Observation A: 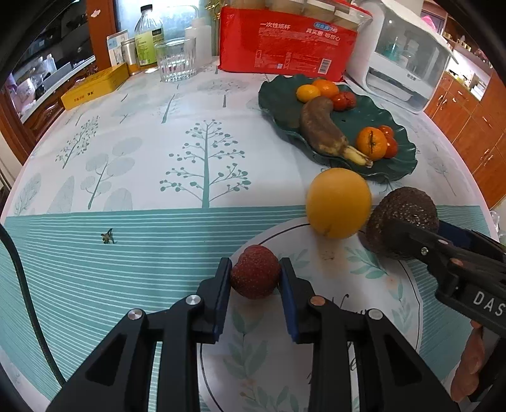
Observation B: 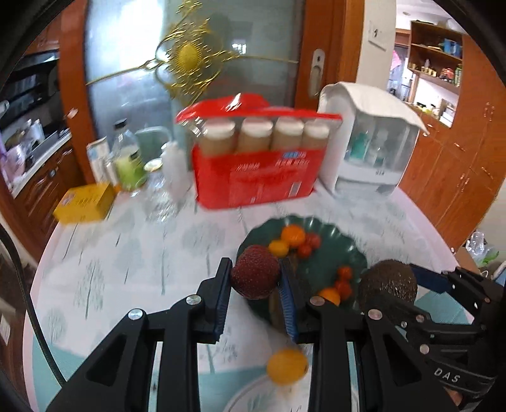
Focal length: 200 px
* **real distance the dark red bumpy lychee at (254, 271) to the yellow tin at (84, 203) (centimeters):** 49.3
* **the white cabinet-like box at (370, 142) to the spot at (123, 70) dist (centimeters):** 66.8
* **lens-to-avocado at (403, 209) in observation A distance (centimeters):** 11.2
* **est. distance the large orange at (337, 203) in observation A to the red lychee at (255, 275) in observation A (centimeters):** 7.1
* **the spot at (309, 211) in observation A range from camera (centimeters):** 13.6
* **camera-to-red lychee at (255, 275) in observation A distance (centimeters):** 10.0
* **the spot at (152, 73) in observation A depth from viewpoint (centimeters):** 33.3
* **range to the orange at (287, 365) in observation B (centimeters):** 17.7
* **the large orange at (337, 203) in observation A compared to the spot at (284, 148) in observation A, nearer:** large orange at (337, 203) in observation A
